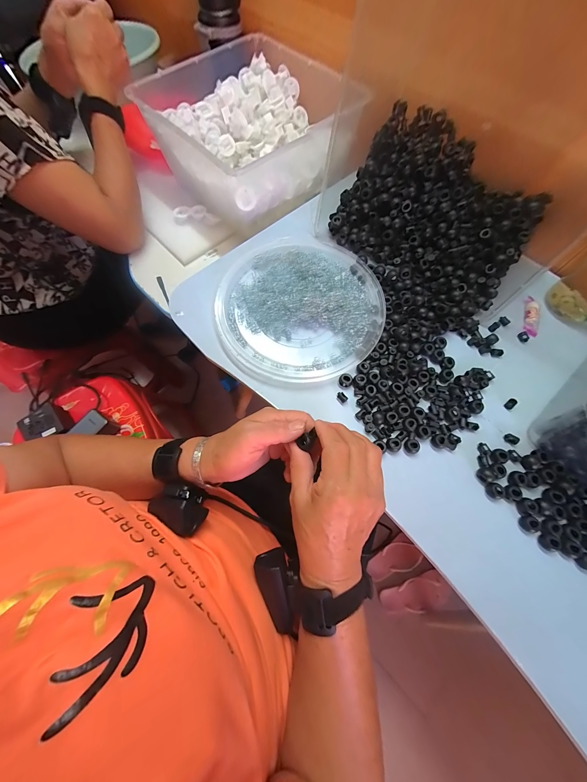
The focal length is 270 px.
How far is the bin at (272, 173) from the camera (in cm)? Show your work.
Edges: (192, 196), (364, 87)
True size: about 37.8 cm
Apparent size = sqrt((364 - 192)^2 + (196 - 87)^2) = 204 px
Distance from the camera = focal length * true size / apparent size = 270 * 37.8 / 204 = 50.0 cm
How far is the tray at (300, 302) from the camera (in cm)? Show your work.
Edges: (214, 310), (386, 310)
True size: about 24.3 cm
Apparent size = 386 - 214 = 172 px
Distance from the camera = focal length * true size / apparent size = 270 * 24.3 / 172 = 38.1 cm
